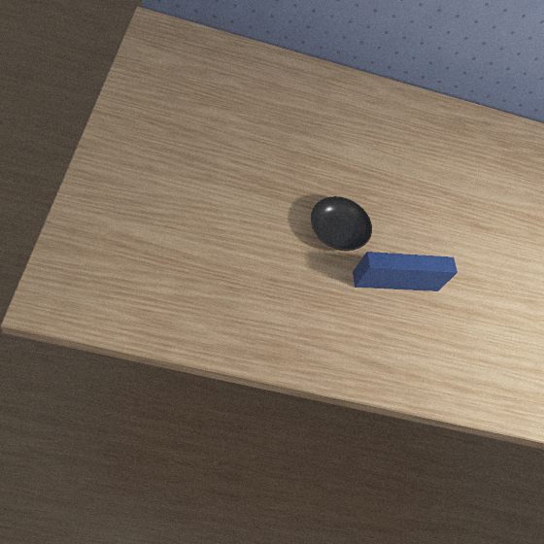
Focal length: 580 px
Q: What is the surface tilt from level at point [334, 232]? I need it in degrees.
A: 0
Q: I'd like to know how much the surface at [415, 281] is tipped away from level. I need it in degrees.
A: 90
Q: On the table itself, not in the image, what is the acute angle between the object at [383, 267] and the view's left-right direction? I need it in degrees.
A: 4
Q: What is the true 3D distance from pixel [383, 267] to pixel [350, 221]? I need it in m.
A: 0.143
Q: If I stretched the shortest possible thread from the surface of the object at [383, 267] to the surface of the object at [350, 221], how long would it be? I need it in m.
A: 0.027
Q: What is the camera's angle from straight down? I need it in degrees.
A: 32
